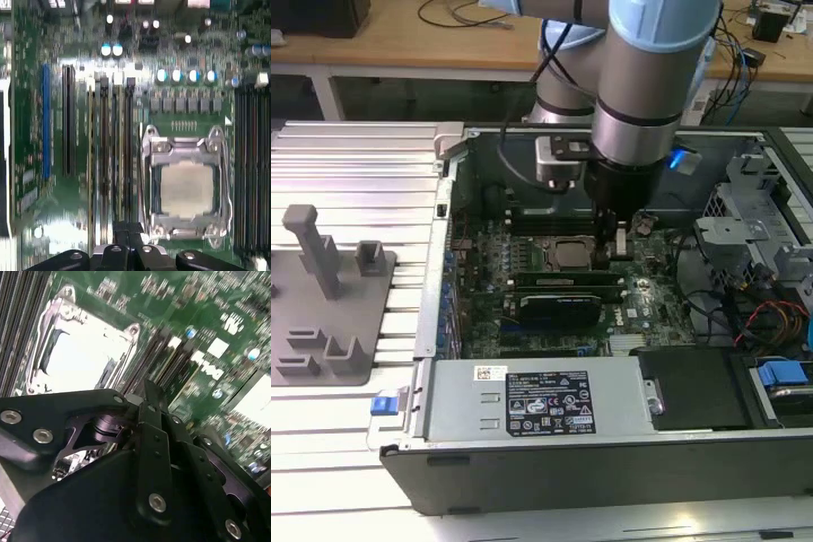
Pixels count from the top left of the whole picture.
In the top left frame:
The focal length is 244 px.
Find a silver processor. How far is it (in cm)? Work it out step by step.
Position in the image: (186, 187)
Edges: (187, 161), (187, 218)
Span in the image = 218 - 161 = 57 px
Actual span ≈ 4.7 cm
Distance = focal length · actual span / span in the image = 244 · 4.7 / 57 = 20.1 cm
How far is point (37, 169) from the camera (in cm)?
17.0
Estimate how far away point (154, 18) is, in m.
0.201
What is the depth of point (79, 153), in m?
0.200
